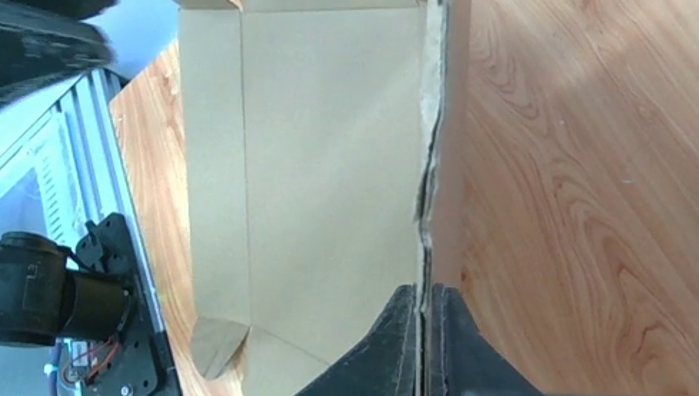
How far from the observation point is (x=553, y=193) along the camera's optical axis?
0.406 metres

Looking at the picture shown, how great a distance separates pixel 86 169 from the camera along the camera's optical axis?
726mm

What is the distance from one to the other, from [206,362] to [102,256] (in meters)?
0.194

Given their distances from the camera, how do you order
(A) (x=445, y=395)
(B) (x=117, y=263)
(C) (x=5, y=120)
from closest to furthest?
(A) (x=445, y=395) < (B) (x=117, y=263) < (C) (x=5, y=120)

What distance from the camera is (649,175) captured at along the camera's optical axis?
1.219 ft

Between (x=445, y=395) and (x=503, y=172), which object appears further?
(x=503, y=172)

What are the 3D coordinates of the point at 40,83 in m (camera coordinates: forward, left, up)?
(0.200, 0.093, 0.034)

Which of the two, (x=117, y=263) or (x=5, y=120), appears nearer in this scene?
(x=117, y=263)

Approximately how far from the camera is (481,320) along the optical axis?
41.2 centimetres

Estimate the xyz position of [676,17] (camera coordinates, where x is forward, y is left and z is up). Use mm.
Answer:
(387, -217, 120)

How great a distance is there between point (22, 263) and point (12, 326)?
49 mm

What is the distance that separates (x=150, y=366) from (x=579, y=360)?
1.257ft

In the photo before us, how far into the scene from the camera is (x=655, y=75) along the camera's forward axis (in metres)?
0.386

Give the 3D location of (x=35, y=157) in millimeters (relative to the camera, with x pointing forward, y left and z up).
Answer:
(792, 376, 47)

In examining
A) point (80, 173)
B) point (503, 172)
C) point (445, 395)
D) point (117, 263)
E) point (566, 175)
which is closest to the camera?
point (445, 395)

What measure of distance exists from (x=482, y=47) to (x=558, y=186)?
132mm

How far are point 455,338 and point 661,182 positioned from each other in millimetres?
321

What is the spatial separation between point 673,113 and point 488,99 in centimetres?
13.3

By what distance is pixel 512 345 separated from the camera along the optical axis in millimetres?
394

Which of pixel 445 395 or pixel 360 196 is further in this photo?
pixel 360 196

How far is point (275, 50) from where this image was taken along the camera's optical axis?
0.414m

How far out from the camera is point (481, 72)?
46.6cm

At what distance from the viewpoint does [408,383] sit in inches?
3.35
